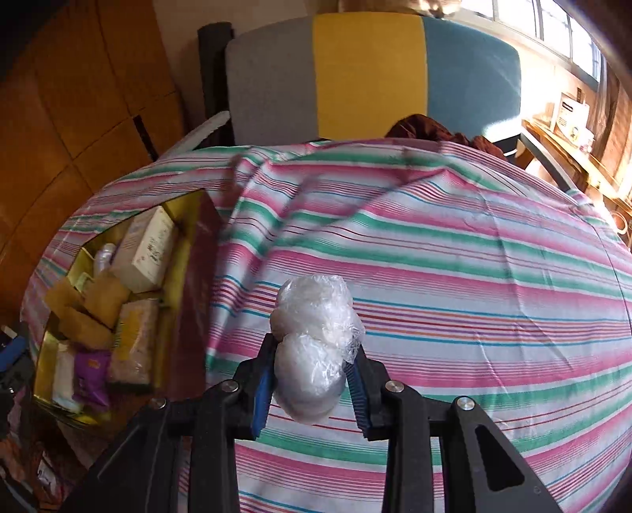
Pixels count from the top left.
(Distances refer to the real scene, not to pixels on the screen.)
The distance of the spot at pixel (x=458, y=313) from the spot at pixel (x=318, y=347) is about 16.5 cm.
Comparing the spot at pixel (x=458, y=313) and the spot at pixel (x=292, y=465), the smaller distance from the camera belongs to the spot at pixel (x=292, y=465).
The scene depth at the spot at pixel (x=318, y=347) is 9.1 cm.
Of the two, the spot at pixel (x=504, y=366) and the spot at pixel (x=511, y=228), the farther is the spot at pixel (x=511, y=228).
